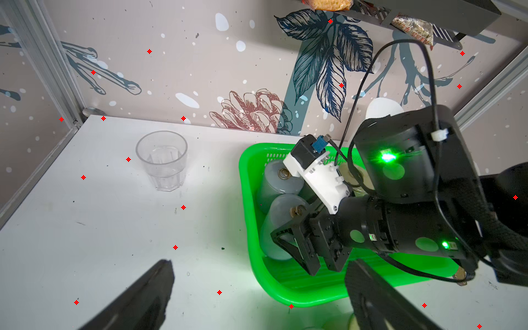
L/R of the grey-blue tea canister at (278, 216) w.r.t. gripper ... Right
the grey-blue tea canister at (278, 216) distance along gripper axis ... 0.149 metres
